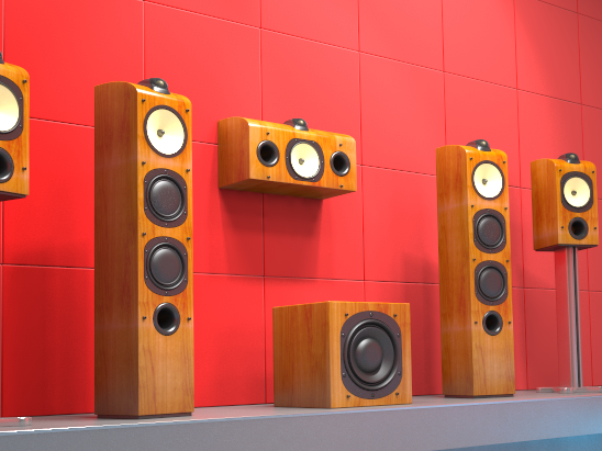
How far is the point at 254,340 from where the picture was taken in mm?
3795

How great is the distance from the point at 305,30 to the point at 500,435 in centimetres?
186

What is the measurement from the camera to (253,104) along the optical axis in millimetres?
3934

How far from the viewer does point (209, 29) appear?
12.7ft

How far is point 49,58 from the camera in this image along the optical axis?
11.4ft

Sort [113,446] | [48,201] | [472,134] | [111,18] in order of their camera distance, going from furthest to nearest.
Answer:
[472,134] → [111,18] → [48,201] → [113,446]

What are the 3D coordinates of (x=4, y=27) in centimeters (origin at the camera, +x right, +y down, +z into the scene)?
(-98, -65, 341)

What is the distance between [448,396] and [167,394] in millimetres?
1382

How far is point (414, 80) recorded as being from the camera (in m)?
4.45

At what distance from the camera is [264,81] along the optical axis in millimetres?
3979

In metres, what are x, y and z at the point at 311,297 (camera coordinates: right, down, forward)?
(0.04, 0.30, 3.97)

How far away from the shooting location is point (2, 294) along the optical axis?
329 centimetres

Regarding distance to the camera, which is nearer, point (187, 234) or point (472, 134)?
point (187, 234)

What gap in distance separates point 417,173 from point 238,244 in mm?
1007

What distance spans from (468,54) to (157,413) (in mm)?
2542

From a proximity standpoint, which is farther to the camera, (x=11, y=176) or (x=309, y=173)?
(x=309, y=173)

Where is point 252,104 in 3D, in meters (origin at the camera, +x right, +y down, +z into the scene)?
(-0.19, -0.48, 3.93)

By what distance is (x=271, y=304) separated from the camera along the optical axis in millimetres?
3863

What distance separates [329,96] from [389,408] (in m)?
1.55

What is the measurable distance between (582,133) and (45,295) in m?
3.01

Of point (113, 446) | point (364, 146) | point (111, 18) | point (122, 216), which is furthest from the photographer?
point (364, 146)

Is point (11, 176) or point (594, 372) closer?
point (11, 176)

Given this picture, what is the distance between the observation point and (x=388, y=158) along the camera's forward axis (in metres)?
4.30
